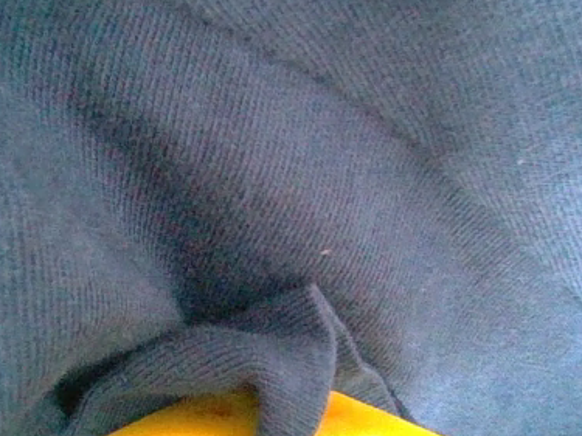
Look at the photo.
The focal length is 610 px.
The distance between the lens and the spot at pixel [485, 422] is 10.9 cm.
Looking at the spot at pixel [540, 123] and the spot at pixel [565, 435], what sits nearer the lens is the spot at pixel [540, 123].
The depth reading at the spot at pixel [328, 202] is 7.5 cm.
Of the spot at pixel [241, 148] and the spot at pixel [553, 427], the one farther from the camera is the spot at pixel [553, 427].
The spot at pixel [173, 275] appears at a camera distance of 7.2 cm.
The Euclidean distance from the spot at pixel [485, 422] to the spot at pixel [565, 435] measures 1.7 cm.
